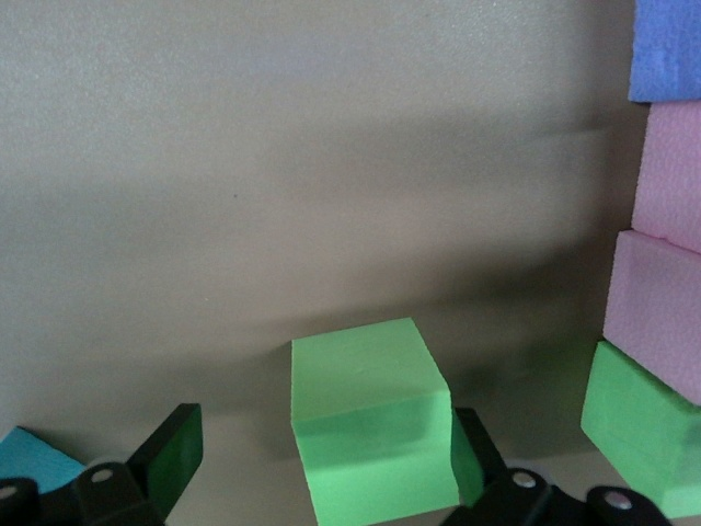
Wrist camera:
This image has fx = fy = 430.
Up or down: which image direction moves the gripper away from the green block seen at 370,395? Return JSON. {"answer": "down"}
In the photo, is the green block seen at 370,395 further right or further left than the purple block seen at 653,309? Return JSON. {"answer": "left"}
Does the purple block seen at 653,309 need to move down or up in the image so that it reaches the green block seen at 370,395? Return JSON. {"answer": "down"}
